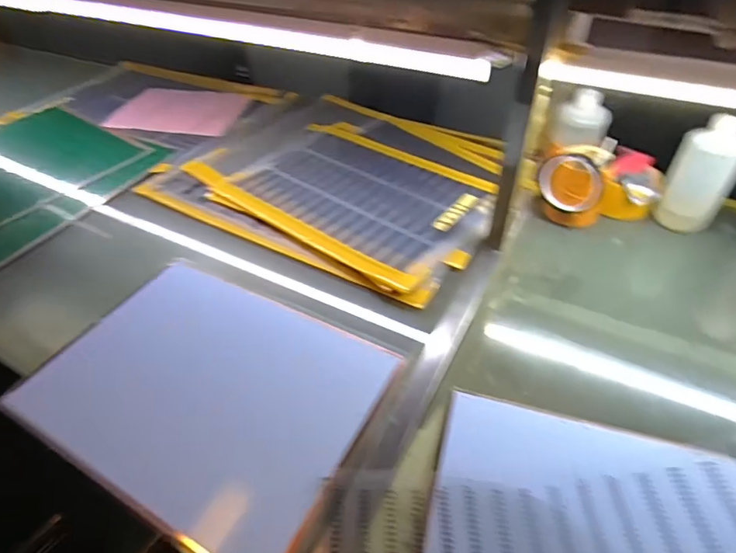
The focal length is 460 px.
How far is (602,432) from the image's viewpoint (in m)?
0.47

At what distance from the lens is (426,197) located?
2.611ft

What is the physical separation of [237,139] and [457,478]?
2.545ft

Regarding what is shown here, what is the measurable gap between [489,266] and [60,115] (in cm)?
103.7

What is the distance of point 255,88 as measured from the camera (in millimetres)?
1133

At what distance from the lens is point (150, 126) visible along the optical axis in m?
1.05

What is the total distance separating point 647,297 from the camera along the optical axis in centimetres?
80.0

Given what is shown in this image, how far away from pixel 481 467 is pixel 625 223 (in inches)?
19.76

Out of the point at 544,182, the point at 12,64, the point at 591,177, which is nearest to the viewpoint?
the point at 591,177

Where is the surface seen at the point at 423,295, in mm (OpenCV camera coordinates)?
(76, 26, 638)

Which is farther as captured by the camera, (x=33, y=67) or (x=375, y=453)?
(x=33, y=67)

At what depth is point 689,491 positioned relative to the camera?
15.63 inches

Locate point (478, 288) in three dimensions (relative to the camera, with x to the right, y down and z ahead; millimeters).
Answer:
(158, 17, 658)

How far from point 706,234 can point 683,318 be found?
15.0 cm

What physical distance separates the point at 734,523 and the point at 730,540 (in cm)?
1.4

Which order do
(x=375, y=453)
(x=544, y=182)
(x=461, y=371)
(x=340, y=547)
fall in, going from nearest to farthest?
(x=340, y=547) < (x=375, y=453) < (x=461, y=371) < (x=544, y=182)

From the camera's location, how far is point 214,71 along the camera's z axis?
3.739 ft

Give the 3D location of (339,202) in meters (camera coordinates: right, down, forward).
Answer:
(-0.050, -0.128, 0.791)

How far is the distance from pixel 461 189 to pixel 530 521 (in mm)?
539

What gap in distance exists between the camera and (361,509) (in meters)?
0.45

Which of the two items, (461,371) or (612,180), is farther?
(612,180)

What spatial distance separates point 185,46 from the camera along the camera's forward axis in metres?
1.10

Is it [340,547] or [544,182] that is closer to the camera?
[340,547]
